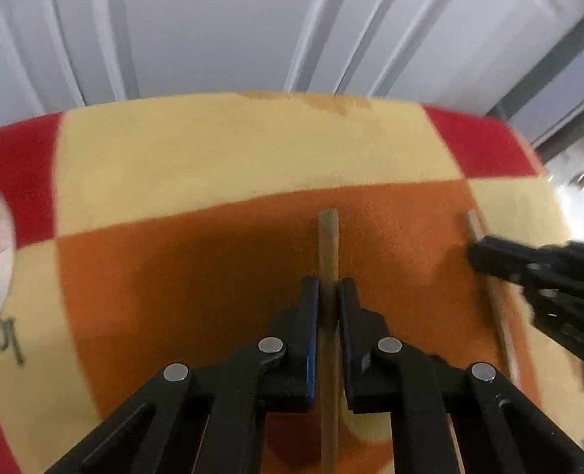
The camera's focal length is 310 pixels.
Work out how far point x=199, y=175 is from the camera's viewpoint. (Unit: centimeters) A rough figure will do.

approx. 16 centimeters

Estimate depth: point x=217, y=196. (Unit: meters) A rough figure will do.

approx. 0.15 meters

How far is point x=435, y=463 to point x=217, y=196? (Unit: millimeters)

approx. 145 millimeters

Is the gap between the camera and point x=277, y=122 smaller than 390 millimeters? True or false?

true

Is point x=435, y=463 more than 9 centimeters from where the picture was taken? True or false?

false

